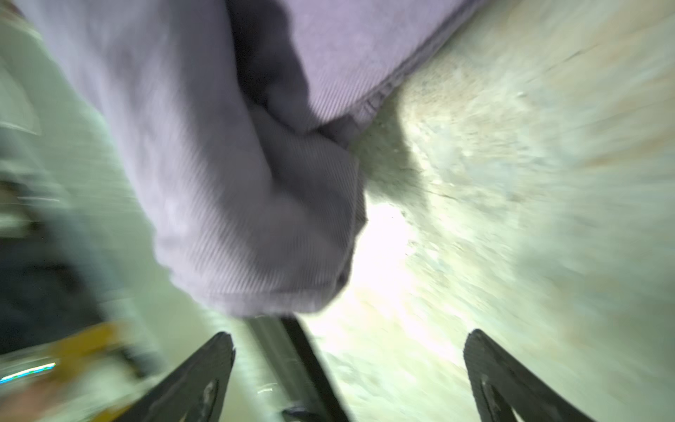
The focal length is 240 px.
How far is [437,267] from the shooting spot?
12.6cm

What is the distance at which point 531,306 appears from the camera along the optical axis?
0.111 metres

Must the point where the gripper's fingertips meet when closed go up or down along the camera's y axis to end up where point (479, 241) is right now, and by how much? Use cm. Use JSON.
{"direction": "up", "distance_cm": 3.6}

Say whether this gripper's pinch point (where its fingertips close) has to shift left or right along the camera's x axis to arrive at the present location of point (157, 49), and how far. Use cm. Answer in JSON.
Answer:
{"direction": "left", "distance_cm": 5.8}

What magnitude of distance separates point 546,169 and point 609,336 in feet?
0.244

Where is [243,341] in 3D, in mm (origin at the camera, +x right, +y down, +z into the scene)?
(-110, 139, 267)

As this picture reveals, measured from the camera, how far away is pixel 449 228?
0.116 meters

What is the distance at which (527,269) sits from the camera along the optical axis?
107mm

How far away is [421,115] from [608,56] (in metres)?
0.058

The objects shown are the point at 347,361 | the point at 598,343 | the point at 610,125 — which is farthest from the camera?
the point at 347,361

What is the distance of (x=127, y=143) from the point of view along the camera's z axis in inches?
3.16

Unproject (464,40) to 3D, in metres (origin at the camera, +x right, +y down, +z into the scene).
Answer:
(0.047, -0.059, 0.089)

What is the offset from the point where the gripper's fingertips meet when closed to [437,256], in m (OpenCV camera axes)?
(0.050, -0.028, 0.029)

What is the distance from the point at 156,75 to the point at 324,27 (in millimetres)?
61

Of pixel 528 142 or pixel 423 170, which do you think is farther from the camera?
pixel 423 170

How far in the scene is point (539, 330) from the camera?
0.113 meters

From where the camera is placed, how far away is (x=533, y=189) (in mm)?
96

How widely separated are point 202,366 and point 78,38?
0.364 feet

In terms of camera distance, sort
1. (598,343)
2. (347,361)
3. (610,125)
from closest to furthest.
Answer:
(610,125)
(598,343)
(347,361)

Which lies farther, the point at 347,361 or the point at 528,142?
the point at 347,361

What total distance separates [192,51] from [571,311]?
0.177 m

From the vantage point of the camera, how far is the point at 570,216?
0.093 meters

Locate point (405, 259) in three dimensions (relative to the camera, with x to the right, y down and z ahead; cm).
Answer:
(3.6, 2.6, 13.3)

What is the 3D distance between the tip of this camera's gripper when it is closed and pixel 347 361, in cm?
11.5

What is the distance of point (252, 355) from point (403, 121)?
0.930 feet

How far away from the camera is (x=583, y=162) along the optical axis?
0.281 ft
